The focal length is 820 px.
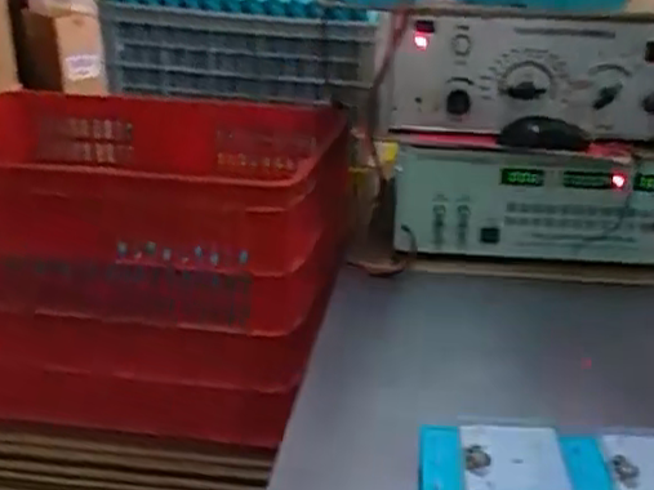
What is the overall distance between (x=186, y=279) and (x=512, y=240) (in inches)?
17.13

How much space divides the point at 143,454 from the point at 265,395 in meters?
0.200

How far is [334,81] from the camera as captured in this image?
177.9cm

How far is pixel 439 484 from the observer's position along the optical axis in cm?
61.8

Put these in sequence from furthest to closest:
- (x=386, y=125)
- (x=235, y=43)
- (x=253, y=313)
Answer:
(x=235, y=43)
(x=386, y=125)
(x=253, y=313)

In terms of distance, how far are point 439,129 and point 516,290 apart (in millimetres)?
242

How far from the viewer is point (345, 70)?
5.750ft

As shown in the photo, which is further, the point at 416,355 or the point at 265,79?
the point at 265,79

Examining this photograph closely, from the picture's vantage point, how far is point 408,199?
3.580 feet

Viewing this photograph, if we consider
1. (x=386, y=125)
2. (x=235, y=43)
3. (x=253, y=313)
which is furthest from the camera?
(x=235, y=43)

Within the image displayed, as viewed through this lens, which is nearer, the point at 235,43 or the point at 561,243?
the point at 561,243

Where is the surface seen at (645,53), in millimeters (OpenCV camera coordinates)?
(410, -247, 1036)

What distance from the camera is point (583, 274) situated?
110.0cm

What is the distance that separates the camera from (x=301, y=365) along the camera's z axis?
42.08 inches

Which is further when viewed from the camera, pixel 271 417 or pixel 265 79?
pixel 265 79

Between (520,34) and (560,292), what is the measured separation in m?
0.349

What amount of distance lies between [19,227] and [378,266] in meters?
0.465

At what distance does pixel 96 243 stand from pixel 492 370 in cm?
53.5

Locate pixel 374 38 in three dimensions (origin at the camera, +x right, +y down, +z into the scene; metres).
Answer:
(0.096, -0.412, 1.640)

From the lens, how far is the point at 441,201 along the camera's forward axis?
108.7 centimetres

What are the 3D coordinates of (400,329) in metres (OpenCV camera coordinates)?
(0.097, 0.112, 1.083)

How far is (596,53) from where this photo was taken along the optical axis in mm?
1079

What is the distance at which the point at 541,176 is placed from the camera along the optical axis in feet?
3.479
